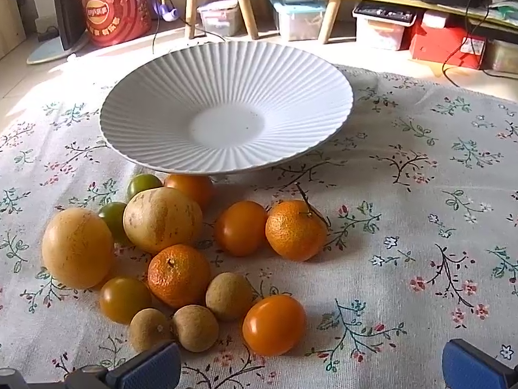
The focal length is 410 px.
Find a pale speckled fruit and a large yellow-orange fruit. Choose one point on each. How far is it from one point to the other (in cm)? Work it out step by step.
Pale speckled fruit: pixel (228, 296), depth ≈ 21.5 cm
Large yellow-orange fruit: pixel (76, 239), depth ≈ 21.0 cm
Gap across the image ≈ 9.8 cm
Depth gap = 21.5 − 21.0 = 0.5 cm
Distance = √(gap across the image² + depth gap²) = √(9.8² + 0.5²) = 9.8 cm
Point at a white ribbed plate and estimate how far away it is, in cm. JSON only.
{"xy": [219, 106], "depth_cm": 34.9}
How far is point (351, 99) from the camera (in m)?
0.30
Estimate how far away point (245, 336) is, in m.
0.20
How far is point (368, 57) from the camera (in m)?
1.11
